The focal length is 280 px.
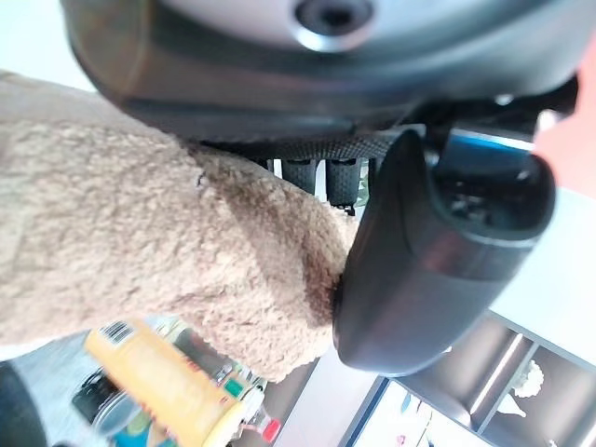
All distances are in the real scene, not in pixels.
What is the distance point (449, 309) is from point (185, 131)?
75 millimetres

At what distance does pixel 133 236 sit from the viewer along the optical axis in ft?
0.244

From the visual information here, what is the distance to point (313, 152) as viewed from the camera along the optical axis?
7.9 cm

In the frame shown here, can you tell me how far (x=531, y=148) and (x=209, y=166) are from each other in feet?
0.246

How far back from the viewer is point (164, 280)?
0.079 metres

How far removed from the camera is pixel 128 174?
75 millimetres

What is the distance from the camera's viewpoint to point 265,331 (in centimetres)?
8.6

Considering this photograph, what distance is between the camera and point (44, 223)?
6.4 cm

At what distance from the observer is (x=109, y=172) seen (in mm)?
72

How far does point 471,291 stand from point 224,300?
0.065 metres

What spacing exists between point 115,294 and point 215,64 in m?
0.063

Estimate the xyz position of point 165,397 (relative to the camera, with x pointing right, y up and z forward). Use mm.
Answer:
(-158, -175, 305)

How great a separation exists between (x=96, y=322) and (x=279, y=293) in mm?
50

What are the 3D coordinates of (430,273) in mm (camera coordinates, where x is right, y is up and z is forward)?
(25, -8, 58)

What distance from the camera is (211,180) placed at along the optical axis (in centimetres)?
8.2

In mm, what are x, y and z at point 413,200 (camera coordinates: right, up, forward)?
(20, 7, 55)

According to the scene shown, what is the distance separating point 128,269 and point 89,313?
0.014 m

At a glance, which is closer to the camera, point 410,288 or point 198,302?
point 410,288

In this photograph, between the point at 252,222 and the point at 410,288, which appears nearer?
the point at 410,288

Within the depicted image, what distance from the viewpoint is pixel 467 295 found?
0.199 feet
